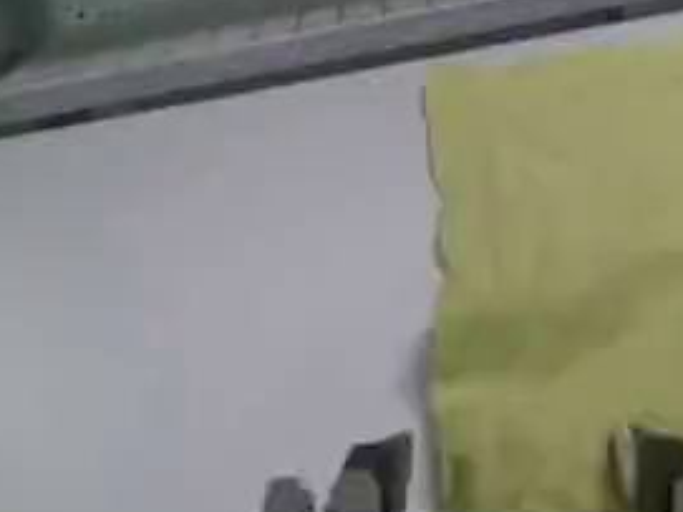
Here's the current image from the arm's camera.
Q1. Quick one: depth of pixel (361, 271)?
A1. 34.9 cm

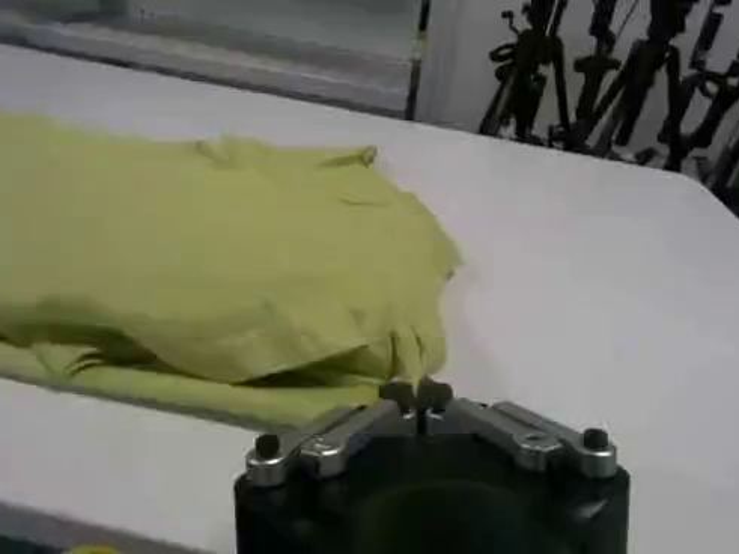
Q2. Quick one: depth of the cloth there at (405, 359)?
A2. 25.8 cm

